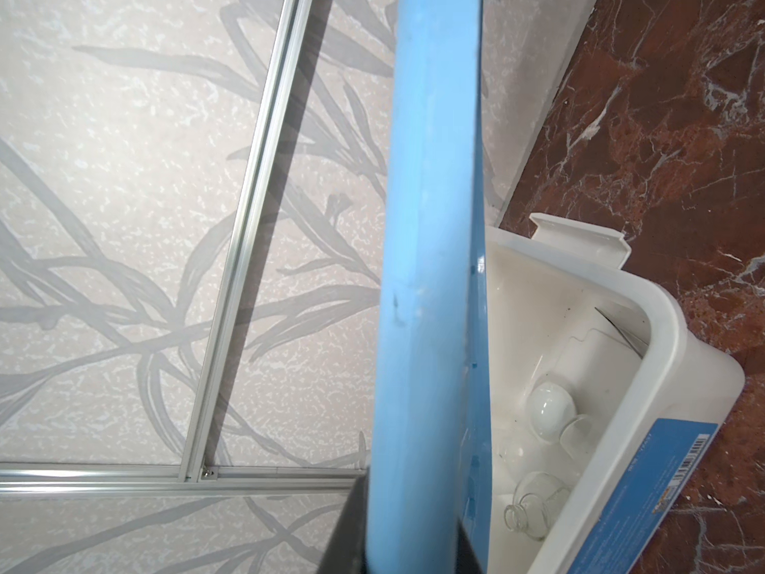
how far ahead of the gripper tips is the white domed dish near x=550, y=412 along its axis
(Unit: mm) -> 251 mm
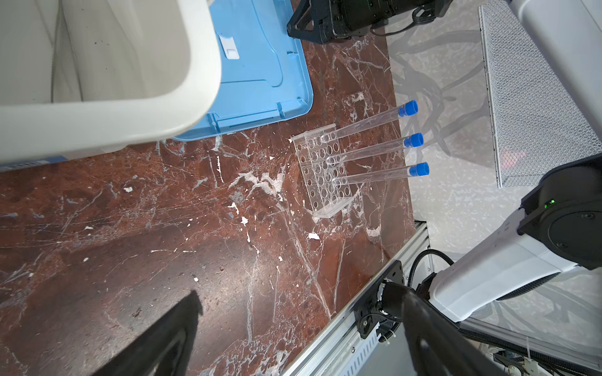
how far ahead of the gripper tips is the green light near x=549, y=204 along its axis
(Unit: mm) -> 132 mm
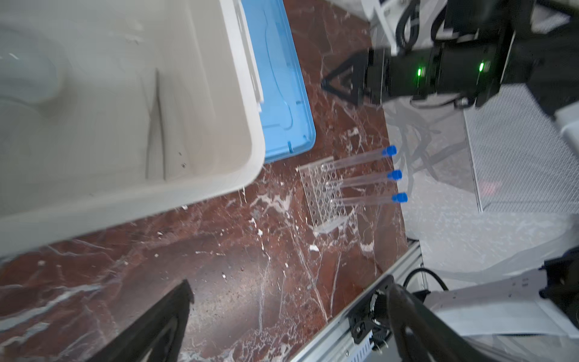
how far ahead of the gripper tips is the white tub near x=219, y=93 along its axis
(Unit: mm) -> 140 mm
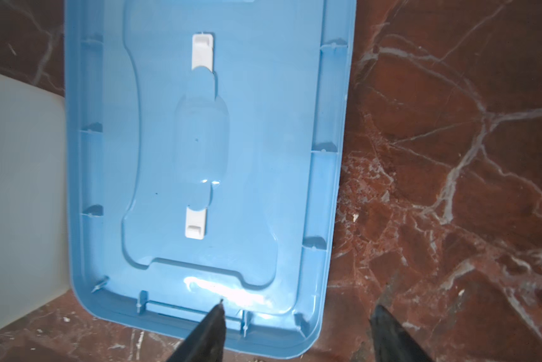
how far ahead of the gripper tips is the blue lid near x=203, y=148 along its axis
(Unit: mm) -> 125 mm
